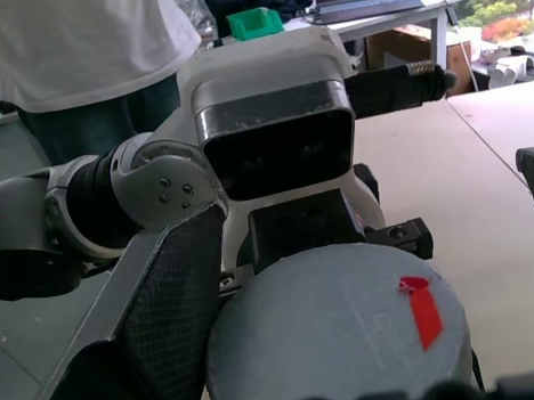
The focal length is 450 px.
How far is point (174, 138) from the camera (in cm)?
22.2
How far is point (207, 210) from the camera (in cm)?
9.8
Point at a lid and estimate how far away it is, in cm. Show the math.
Position in the image: (338, 327)
Endpoints: (210, 340), (463, 314)
Size in pixels = sqrt((463 - 210)^2 + (340 - 314)^2) = 254 px
Real size: about 4.6 cm
Depth = focal length * real size / size in pixels = 450 * 4.6 / 254 = 8.1 cm
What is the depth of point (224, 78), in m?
0.120
